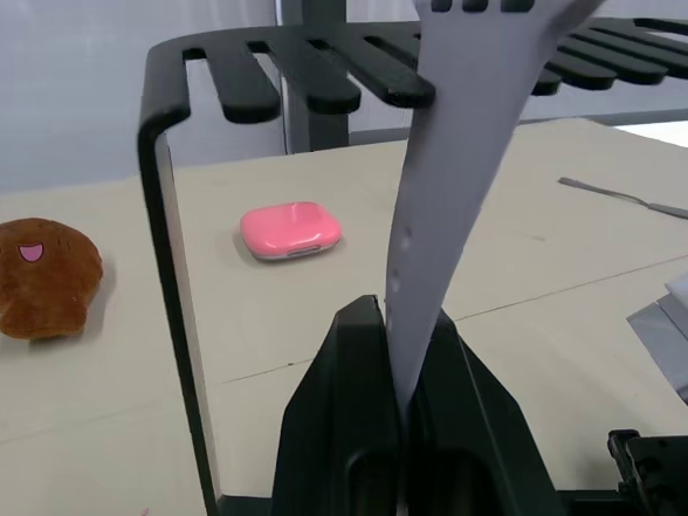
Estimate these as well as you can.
How far off is the strap @ (467, 158) from whoever took this picture? [cm]

About 5.7 centimeters

Say how far point (592, 210) is from the strap @ (467, 158). [cm]

About 47.1 centimeters

Compare point (637, 45) with point (525, 307): which one is closer to the camera?

Point (637, 45)

